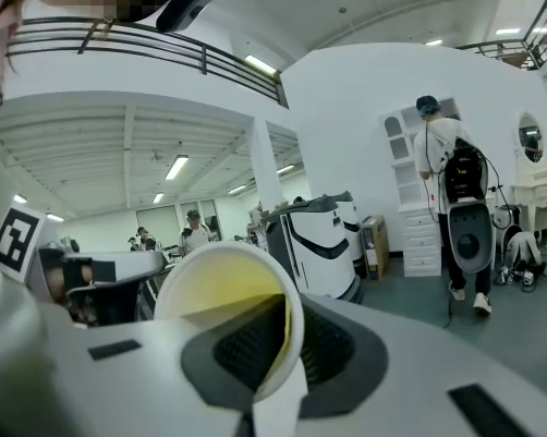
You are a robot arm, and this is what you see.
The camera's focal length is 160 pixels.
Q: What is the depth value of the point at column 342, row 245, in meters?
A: 1.31
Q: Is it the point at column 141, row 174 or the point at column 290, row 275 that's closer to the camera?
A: point at column 290, row 275
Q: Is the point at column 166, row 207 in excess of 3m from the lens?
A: Yes.
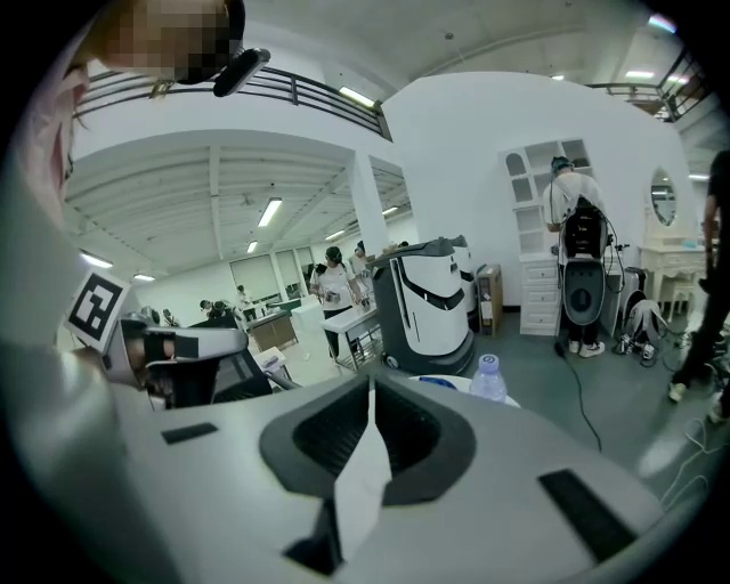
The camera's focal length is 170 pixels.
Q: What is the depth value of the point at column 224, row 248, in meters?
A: 3.81
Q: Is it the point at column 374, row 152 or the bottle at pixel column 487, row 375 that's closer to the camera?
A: bottle at pixel column 487, row 375
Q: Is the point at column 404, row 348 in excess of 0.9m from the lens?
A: Yes.
